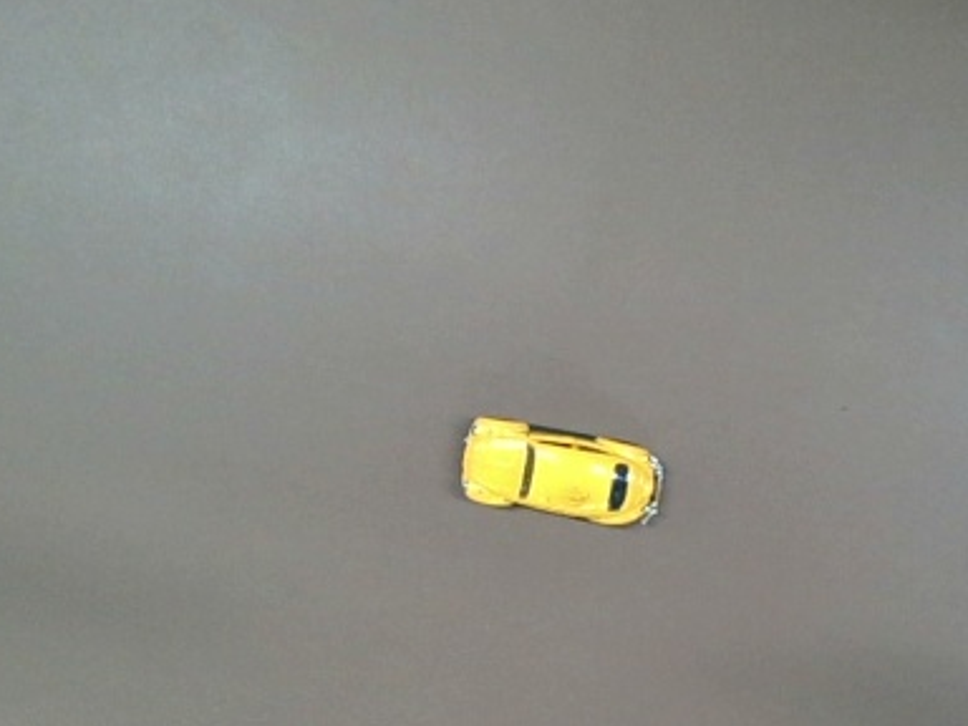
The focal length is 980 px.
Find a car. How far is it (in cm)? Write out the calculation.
Pixel: (558, 472)
Edges: (461, 456), (662, 490)
Size in the image = sqrt((662 - 461)^2 + (490 - 456)^2) = 204 px
True size: about 11.1 cm
Depth = focal length * true size / size in the image = 980 * 11.1 / 204 = 53.3 cm
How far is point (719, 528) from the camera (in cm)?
55.7
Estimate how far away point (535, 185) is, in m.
0.531
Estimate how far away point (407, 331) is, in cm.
54.6
